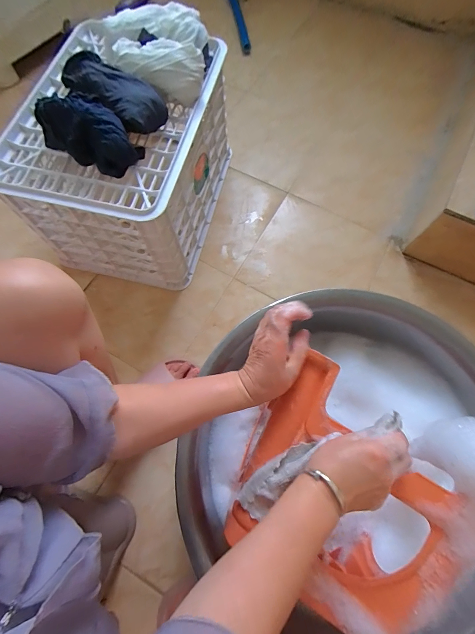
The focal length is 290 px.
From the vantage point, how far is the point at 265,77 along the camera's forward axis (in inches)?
37.28

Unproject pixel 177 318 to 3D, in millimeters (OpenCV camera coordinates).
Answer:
(-141, 2, 684)

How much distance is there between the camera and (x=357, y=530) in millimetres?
502

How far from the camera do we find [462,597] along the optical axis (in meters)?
0.43

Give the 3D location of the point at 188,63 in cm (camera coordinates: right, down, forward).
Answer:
(-8.2, -42.7, 48.7)

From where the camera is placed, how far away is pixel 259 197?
31.28 inches

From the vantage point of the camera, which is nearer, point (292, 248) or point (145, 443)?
point (145, 443)

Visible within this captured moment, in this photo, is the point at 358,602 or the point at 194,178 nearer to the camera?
the point at 358,602

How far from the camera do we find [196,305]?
2.266ft

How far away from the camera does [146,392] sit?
1.017ft

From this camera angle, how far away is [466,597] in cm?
42.9

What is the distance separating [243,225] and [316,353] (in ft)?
1.67

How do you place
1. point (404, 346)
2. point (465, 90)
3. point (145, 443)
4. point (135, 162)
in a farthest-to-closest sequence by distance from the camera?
point (465, 90), point (404, 346), point (135, 162), point (145, 443)

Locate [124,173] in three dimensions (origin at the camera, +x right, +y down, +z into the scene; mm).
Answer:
(-193, -247, 495)

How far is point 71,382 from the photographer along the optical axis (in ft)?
0.85

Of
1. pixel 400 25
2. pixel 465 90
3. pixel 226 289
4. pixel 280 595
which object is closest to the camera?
pixel 280 595

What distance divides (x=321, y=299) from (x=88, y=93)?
0.52m

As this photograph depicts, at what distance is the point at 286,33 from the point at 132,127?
0.90m

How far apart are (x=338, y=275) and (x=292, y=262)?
4.62 inches

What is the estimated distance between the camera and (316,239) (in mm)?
753

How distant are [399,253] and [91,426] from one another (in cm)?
76.3

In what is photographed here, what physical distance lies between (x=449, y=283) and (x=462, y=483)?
1.847ft

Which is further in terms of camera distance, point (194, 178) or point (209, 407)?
point (194, 178)
